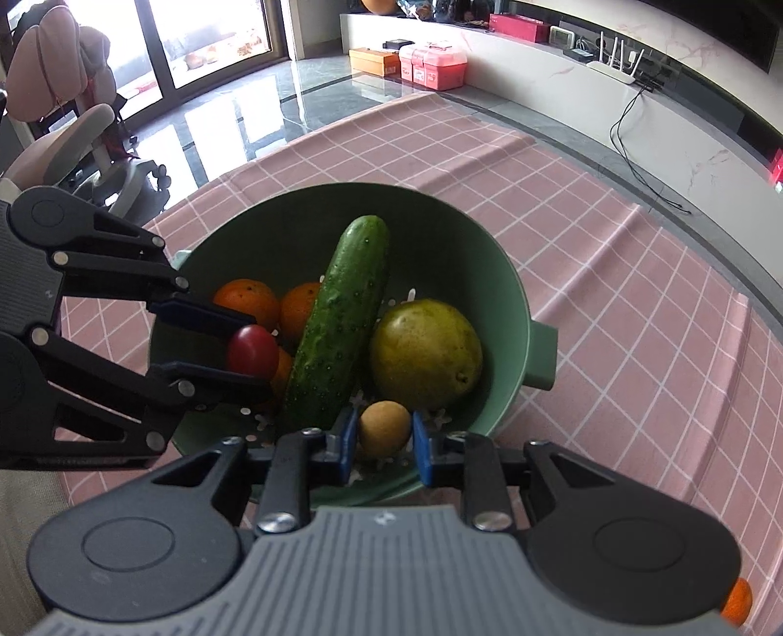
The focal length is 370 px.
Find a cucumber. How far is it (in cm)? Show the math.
Position in the image: (341, 323)
Opposite edges: (309, 319), (369, 338)
Size in the image = sqrt((369 - 309)**2 + (338 - 319)**2) = 63 px
Actual size ~ 3.5 cm
Depth = focal length * actual size / size in the image = 370 * 3.5 / 63 = 20.6 cm
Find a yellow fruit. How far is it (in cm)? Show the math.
Position in the image: (384, 422)
Opposite edges: (384, 401), (384, 457)
Size in the image = 457 - 401 = 56 px
Actual size ~ 2.3 cm
Depth = focal length * actual size / size in the image = 370 * 2.3 / 56 = 15.2 cm
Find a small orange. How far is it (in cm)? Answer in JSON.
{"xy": [243, 294], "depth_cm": 20.8}
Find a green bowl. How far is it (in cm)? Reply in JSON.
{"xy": [281, 241], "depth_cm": 24.0}
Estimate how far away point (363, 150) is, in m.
0.399
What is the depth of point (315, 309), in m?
0.199
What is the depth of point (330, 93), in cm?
148.3
